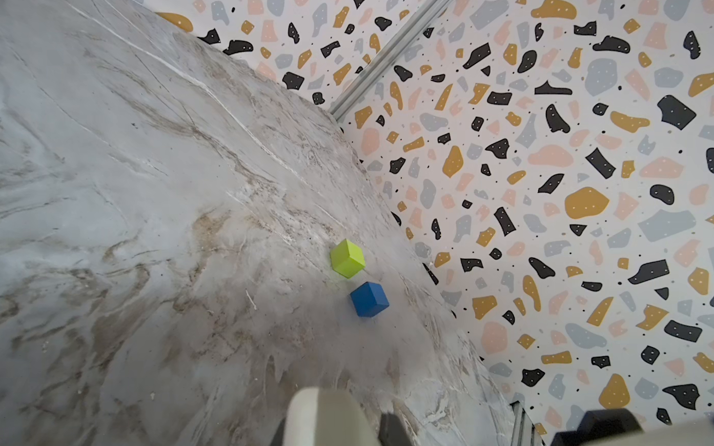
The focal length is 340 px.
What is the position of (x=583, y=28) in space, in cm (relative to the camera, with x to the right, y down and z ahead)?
(41.5, -33.3, 68.6)

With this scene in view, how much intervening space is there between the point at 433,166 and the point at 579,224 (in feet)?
0.973

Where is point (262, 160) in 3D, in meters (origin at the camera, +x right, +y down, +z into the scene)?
(-0.124, -0.074, 0.445)

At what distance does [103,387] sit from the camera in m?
0.173

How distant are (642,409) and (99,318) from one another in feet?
2.677

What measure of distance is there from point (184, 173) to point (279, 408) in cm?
21.3

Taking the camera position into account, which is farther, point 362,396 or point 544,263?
point 544,263

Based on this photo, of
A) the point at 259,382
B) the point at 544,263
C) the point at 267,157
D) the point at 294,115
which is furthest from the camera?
the point at 544,263

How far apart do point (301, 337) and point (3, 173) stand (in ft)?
0.776

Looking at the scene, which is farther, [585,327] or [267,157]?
[585,327]

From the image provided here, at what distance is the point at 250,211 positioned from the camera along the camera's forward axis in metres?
0.364

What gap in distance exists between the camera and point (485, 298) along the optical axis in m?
0.732

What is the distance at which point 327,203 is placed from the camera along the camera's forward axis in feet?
1.724

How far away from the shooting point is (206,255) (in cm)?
28.2

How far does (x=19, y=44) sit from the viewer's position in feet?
0.845

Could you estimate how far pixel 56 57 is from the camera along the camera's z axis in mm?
279

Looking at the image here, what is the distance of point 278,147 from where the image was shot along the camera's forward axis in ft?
1.652

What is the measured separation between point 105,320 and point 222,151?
0.232 metres

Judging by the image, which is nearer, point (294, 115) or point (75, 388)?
point (75, 388)

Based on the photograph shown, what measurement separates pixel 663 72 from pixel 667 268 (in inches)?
12.35

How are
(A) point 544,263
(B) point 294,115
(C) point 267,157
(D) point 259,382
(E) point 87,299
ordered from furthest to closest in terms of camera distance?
(A) point 544,263
(B) point 294,115
(C) point 267,157
(D) point 259,382
(E) point 87,299

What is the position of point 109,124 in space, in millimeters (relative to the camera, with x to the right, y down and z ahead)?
(-208, -77, 281)

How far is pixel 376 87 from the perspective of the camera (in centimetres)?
85.6
